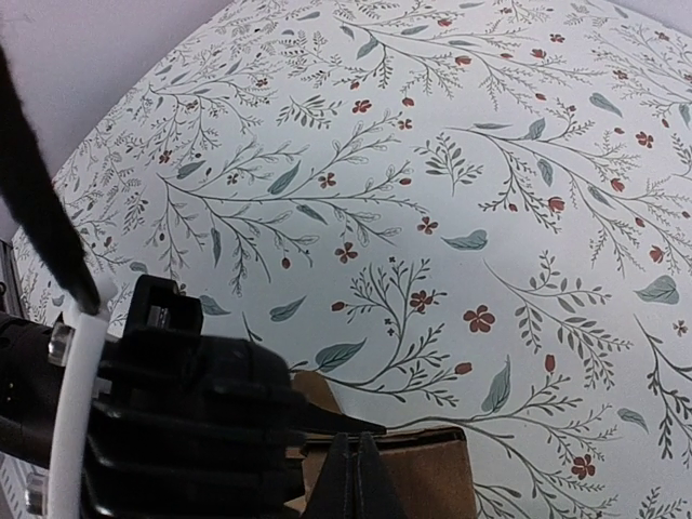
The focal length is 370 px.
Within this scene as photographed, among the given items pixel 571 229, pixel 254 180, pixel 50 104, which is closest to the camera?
pixel 571 229

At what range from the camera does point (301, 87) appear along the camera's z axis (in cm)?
32.7

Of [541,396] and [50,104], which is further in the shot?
[50,104]

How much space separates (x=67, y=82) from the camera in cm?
40.2

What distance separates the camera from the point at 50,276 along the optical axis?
0.325 metres

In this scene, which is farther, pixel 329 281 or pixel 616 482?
pixel 329 281

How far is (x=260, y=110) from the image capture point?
0.327 metres

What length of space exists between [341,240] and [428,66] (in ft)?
0.608

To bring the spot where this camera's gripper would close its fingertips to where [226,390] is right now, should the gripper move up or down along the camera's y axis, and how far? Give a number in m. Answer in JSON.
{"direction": "up", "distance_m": 0.038}

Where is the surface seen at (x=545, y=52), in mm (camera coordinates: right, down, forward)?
(184, -190, 272)

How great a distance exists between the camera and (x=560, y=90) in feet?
0.818

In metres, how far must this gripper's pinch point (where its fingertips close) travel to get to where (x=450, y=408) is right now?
0.107

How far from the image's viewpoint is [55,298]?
306mm

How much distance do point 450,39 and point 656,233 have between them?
10.02 inches

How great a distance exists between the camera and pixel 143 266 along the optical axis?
28.5cm

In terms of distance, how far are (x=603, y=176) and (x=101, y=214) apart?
463 millimetres

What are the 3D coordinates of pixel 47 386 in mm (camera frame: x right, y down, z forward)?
(-98, 42, 87)

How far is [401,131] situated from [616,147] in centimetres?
16.8

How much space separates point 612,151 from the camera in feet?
0.705

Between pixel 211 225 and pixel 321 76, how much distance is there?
0.177 metres

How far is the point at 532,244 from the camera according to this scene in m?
0.206

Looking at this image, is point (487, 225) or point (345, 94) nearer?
point (487, 225)

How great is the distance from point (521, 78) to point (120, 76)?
0.568 metres

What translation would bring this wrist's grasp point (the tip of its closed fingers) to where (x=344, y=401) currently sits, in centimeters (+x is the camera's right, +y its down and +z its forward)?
(-0.3, 2.9, 10.5)

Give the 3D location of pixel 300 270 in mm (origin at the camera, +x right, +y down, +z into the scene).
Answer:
(-31, 9, 241)

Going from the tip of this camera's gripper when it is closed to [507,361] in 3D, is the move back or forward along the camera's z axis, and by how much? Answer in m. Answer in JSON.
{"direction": "forward", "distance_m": 0.090}

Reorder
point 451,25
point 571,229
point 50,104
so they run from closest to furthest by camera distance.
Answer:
point 571,229, point 451,25, point 50,104
